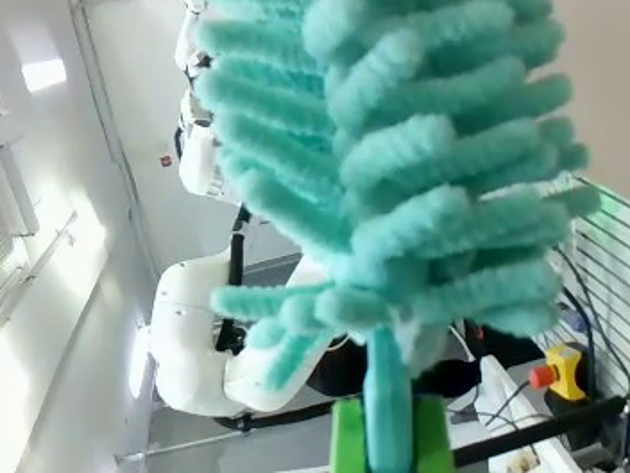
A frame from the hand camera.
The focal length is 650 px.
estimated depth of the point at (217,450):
386.3 cm
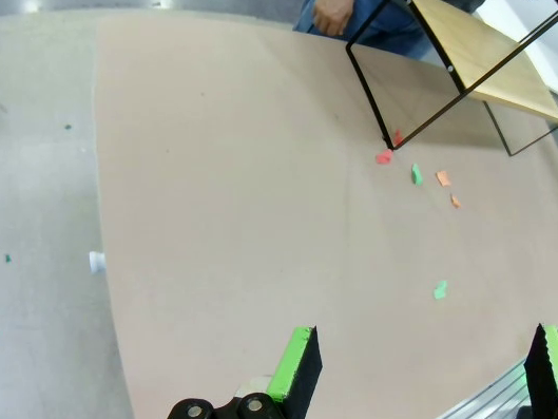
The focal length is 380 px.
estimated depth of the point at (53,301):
90.9 cm
